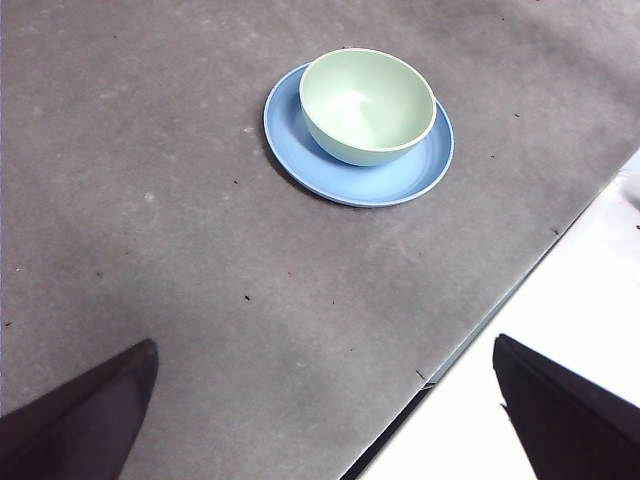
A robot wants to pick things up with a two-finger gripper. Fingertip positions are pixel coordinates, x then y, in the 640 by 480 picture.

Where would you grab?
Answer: [[289, 96], [353, 114]]

